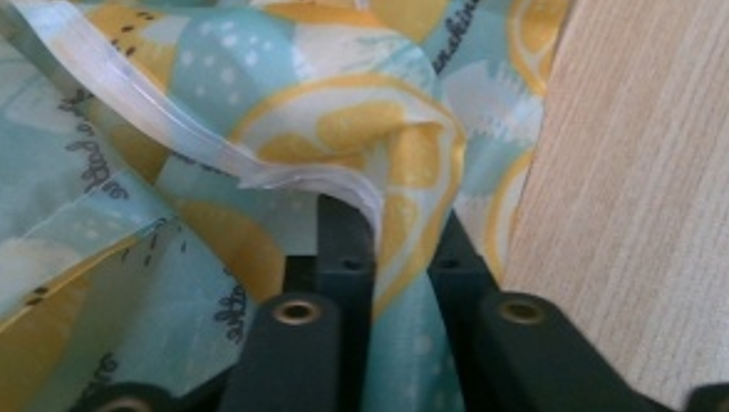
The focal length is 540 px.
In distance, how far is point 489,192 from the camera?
0.331ft

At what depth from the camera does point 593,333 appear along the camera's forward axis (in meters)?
0.114

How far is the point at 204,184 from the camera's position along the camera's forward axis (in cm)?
9.8

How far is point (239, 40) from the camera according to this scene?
8.4 centimetres

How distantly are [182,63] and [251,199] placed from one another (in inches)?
1.06

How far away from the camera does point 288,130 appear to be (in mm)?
86

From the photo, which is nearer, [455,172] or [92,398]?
[92,398]

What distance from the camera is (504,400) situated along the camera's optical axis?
0.062 meters

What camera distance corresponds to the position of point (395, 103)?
85mm

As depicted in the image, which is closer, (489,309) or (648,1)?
(489,309)

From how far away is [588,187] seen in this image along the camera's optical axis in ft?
0.398

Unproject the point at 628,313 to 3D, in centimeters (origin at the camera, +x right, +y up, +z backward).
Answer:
(5.4, -2.2, -11.5)

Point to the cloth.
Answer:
(48, 147)

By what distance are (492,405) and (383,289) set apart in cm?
2.1

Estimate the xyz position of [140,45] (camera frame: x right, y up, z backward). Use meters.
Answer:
(-0.037, 0.026, -0.085)

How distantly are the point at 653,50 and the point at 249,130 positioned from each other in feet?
0.320

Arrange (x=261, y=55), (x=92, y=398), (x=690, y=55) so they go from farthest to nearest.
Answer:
(x=690, y=55) > (x=261, y=55) > (x=92, y=398)
